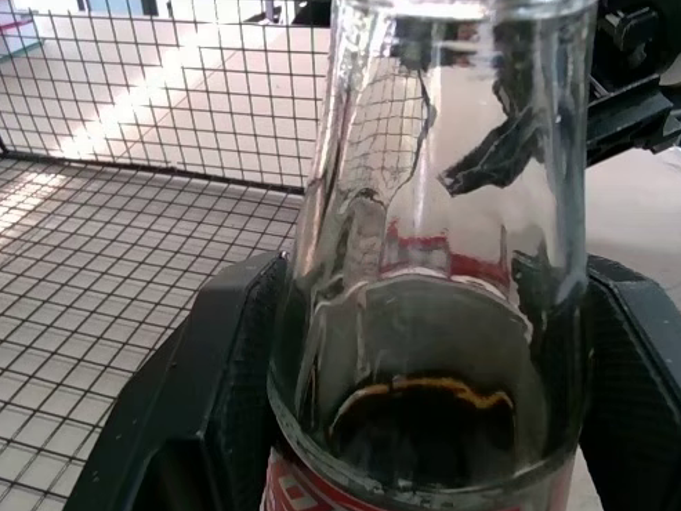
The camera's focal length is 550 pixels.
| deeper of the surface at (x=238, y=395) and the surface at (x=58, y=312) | the surface at (x=58, y=312) |
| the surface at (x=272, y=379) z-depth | 7.6cm |
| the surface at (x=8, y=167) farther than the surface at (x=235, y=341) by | 29.7cm |
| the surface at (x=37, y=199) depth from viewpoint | 33.5cm |
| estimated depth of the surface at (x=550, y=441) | 7.0cm |
